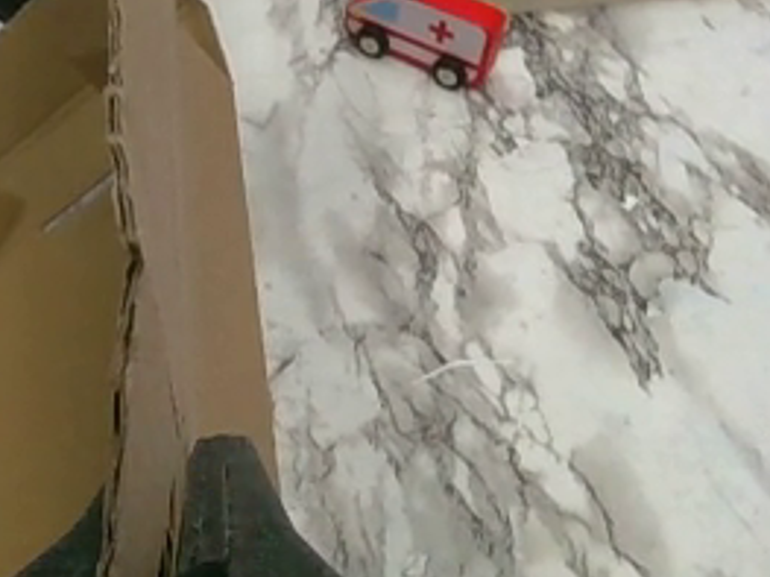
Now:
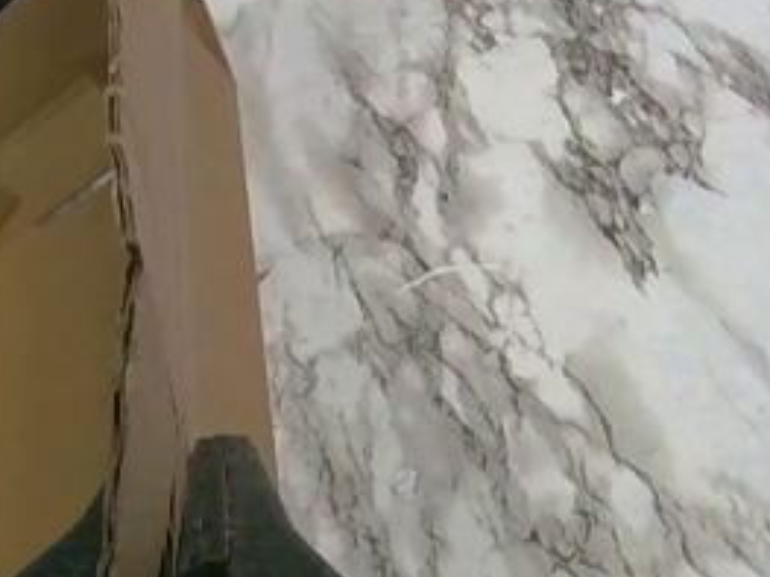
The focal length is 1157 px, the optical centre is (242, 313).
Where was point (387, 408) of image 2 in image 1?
[401, 494]
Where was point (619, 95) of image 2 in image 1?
[631, 200]
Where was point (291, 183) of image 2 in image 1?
[317, 274]
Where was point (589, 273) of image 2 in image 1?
[597, 372]
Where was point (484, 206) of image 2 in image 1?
[499, 303]
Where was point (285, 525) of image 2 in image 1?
on the gripper
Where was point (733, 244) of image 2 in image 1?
[735, 349]
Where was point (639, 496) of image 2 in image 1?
out of view
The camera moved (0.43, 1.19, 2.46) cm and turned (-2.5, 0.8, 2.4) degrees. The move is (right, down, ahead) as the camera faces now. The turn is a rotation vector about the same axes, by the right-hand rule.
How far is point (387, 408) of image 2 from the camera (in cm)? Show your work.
Match in image 1: (401, 494)
Lens distortion: small
Without the rotation = (401, 494) rotated by (2.5, -0.8, -2.4) degrees = (390, 436)
Parallax in y = 436 - 408 = 28 px
Pixels from centre = 436 - 313 = 123 px
Depth = (focal length * move down - pixels from centre * move ahead) / parallax = (1157 * 1.19 - 123 * 2.46) / 28 = (1376.83 - 302.58) / 28 = 1074.25 / 28 = 38.4 cm
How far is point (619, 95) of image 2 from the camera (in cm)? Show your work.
Match in image 1: (631, 200)
Lens distortion: small
Without the rotation = (631, 200) rotated by (2.5, -0.8, -2.4) degrees = (609, 134)
Parallax in y = 134 - 95 = 39 px
Pixels from centre = 134 - 313 = -179 px
Depth = (focal length * move down - pixels from centre * move ahead) / parallax = (1157 * 1.19 - (-179) * 2.46) / 39 = (1376.83 - (-440.34)) / 39 = 1817.17 / 39 = 46.6 cm
